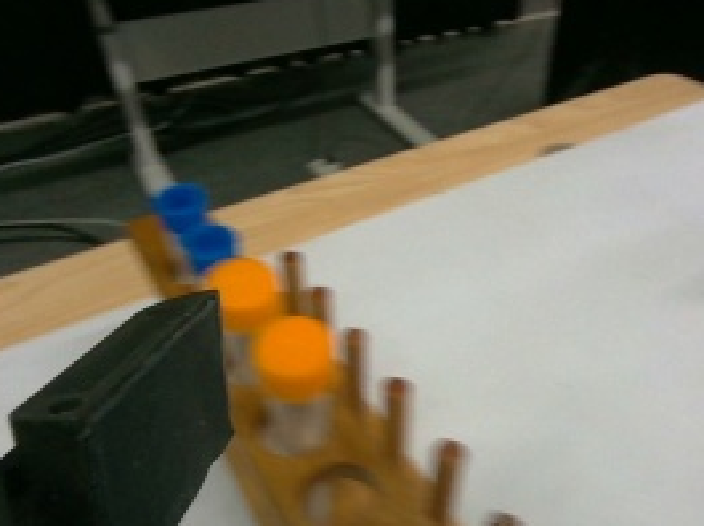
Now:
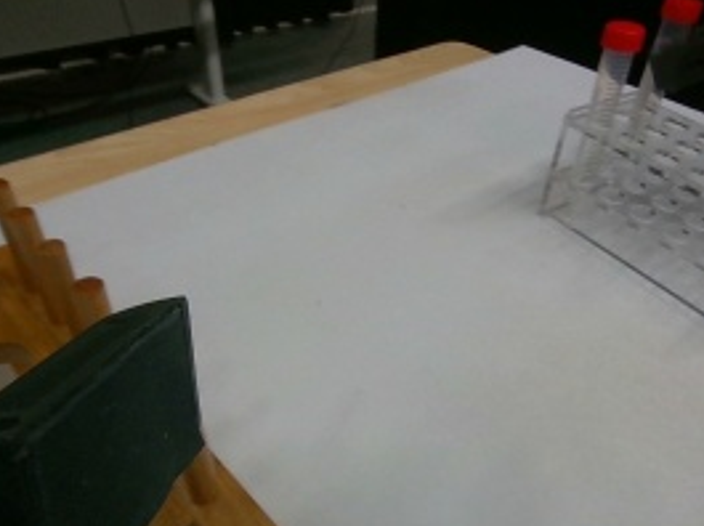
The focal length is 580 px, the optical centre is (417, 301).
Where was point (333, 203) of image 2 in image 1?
[564, 267]
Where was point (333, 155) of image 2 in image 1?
[557, 210]
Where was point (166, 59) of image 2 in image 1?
[339, 67]
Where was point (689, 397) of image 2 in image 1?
out of view
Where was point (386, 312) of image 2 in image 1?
[634, 403]
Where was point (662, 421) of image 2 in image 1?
out of view
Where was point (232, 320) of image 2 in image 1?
[477, 396]
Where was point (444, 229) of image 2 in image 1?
[687, 307]
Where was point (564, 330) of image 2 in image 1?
out of view
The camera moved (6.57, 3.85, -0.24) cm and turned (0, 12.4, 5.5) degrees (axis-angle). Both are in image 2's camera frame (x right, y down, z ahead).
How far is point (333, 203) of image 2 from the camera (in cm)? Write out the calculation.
Match in image 1: (564, 267)
Lens distortion: small
With the camera's turn undone = (564, 267) rotated by (0, -12.4, -5.5) degrees = (432, 260)
Disparity in x = 432 - 333 = 99 px
Pixels from centre = 432 - 417 = 15 px
Depth = (focal length × move right - pixels from centre × move ahead) / disparity = (580 × 6.57 - 15 × (-0.24)) / 99 = (3810.6 - (-3.6)) / 99 = 3814.2 / 99 = 38.5 cm
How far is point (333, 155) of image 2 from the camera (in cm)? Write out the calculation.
Match in image 1: (557, 210)
Lens distortion: small
With the camera's turn undone = (557, 210) rotated by (0, -12.4, -5.5) degrees = (420, 206)
Disparity in x = 420 - 333 = 87 px
Pixels from centre = 420 - 417 = 3 px
Depth = (focal length × move right - pixels from centre × move ahead) / disparity = (580 × 6.57 - 3 × (-0.24)) / 87 = (3810.6 - (-0.72)) / 87 = 3811.32 / 87 = 43.8 cm
